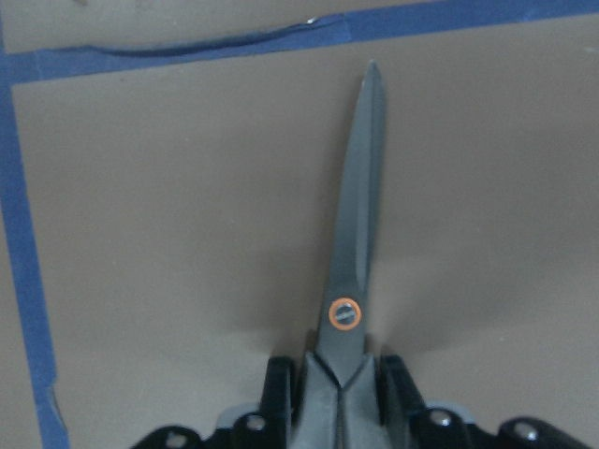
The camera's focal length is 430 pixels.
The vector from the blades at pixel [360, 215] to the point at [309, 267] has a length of 2.6 centimeters.
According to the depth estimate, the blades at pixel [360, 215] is 14.3 centimeters from the camera.
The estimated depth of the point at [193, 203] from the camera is 15.0 centimeters.
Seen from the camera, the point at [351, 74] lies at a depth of 14.5 centimeters.
